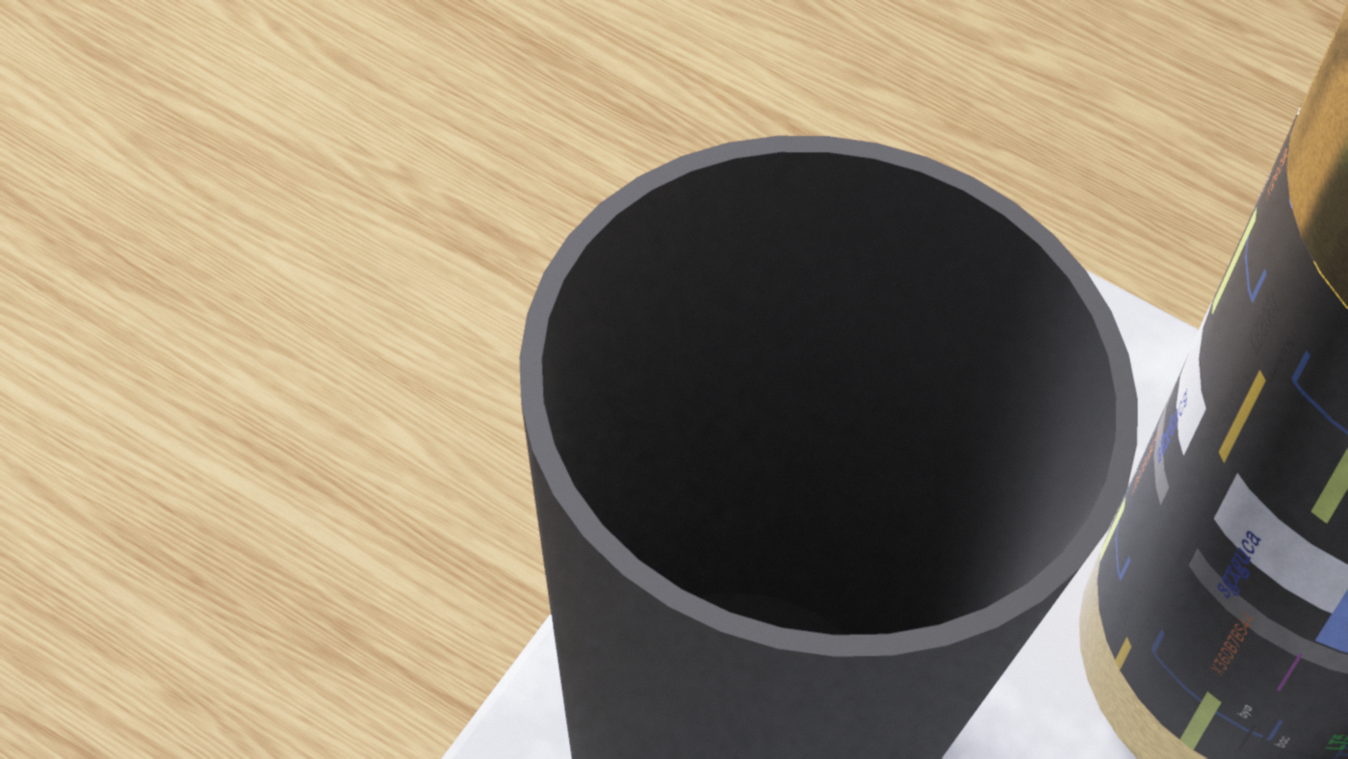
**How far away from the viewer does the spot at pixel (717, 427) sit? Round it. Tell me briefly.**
Maybe 41 centimetres.

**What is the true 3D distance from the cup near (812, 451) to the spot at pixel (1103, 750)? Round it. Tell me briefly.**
~8 centimetres

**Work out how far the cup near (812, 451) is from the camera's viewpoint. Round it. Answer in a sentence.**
I'd say 41 centimetres.

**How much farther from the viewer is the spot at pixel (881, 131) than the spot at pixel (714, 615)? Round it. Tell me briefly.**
Close to 117 centimetres.

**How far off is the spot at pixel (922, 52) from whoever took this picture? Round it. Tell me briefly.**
Roughly 153 centimetres from the viewpoint.

